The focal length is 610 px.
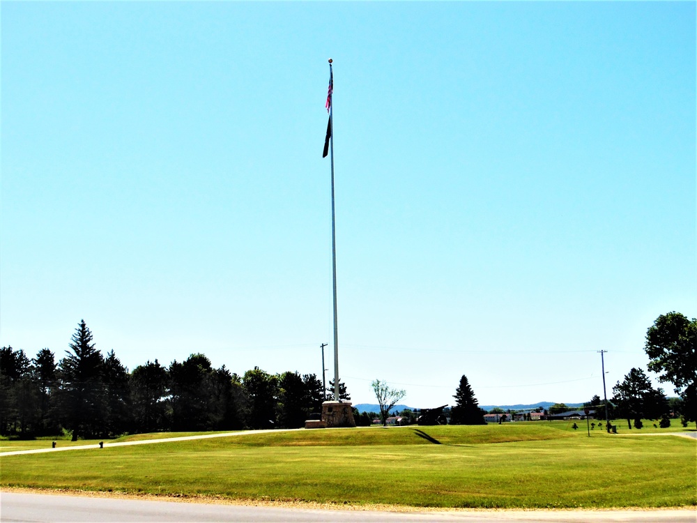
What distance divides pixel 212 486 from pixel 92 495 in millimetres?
3748

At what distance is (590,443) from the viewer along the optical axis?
3572 cm

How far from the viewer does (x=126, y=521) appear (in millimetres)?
14094

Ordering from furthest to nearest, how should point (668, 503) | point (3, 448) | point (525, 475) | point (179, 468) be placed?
point (3, 448), point (179, 468), point (525, 475), point (668, 503)

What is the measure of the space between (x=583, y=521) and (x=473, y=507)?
2706mm

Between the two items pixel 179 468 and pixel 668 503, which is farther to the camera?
pixel 179 468

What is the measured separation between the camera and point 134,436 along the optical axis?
42500mm

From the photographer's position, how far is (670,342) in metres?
73.2

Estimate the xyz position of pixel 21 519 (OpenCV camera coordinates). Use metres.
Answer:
(-7.77, 6.15, 14.50)

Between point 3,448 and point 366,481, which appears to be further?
point 3,448

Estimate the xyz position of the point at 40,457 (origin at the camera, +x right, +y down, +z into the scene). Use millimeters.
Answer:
(-14386, 9119, 28406)

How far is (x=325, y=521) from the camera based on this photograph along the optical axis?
13805mm

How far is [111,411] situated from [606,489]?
6975cm

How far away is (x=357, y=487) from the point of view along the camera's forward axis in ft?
55.9

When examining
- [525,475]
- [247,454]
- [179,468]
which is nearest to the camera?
[525,475]

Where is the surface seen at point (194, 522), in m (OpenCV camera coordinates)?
(-3.48, 5.92, 13.80)

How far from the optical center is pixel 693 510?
14.8 m

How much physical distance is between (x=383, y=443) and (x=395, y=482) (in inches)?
683

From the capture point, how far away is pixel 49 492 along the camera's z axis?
761 inches

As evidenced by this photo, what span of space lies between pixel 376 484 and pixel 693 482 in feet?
31.2

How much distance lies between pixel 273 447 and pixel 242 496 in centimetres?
1722

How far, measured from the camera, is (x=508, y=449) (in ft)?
96.3
